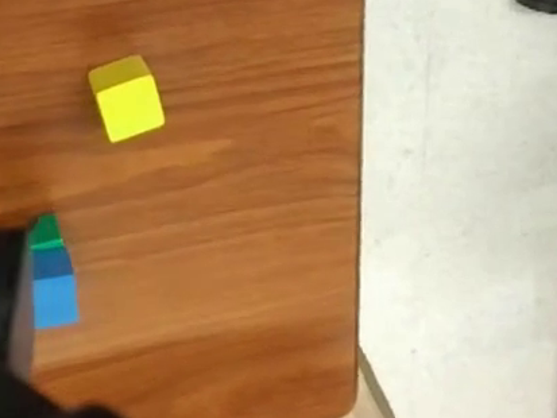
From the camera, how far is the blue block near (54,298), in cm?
49.0
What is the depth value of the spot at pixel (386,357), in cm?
162.0
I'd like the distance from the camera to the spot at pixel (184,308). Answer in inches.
22.8
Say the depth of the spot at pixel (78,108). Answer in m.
0.500
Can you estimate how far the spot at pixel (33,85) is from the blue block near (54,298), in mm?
108
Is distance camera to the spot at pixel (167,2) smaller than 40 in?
Yep
